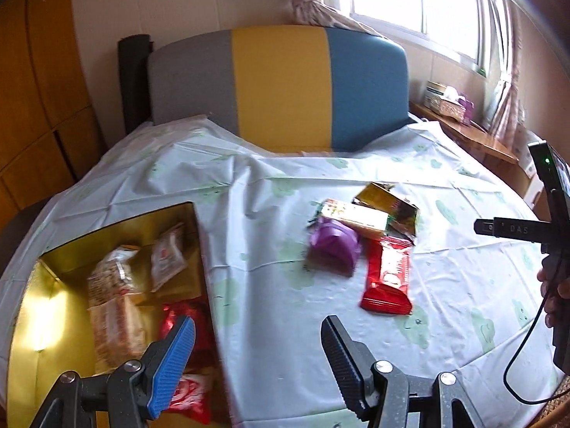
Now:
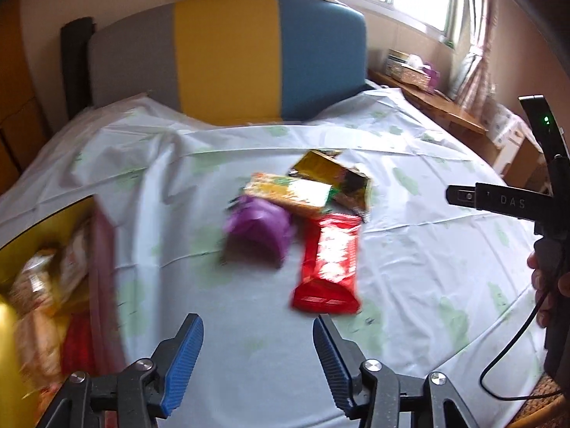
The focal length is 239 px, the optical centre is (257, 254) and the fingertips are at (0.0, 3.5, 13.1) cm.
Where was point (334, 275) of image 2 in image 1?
[393, 283]
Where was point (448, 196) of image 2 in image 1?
[475, 227]
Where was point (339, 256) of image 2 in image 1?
[397, 269]
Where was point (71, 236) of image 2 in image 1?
[158, 236]
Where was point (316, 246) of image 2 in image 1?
[379, 261]
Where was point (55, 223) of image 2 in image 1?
[140, 223]
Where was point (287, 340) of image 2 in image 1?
[358, 332]
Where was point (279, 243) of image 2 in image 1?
[351, 257]
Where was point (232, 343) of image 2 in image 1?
[315, 332]
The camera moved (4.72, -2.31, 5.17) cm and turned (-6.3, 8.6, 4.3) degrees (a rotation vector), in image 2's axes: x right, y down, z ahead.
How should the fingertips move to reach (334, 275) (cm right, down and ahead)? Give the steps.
In image 1: (393, 283)
Lens distortion: too large to triangulate
Depth by eye ≈ 20.1 cm
Right of the camera ≈ 6.7 cm
Down from the camera ≈ 1.8 cm
From the fingertips = (right, down, depth) - fingertips = (6.7, 1.8, 20.1) - (0.0, 3.5, 13.1) = (6.7, -1.7, 7.0) cm
Between the fingers? no
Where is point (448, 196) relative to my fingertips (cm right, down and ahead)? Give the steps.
In image 1: (475, 227)
Lens distortion: too large to triangulate
Depth by eye ≈ 16.4 cm
Right of the camera ≈ 17.8 cm
Down from the camera ≈ -5.4 cm
From the fingertips = (right, down, depth) - fingertips = (17.8, -5.4, 16.4) - (0.0, 3.5, 13.1) = (17.8, -8.9, 3.3) cm
Between the fingers? no
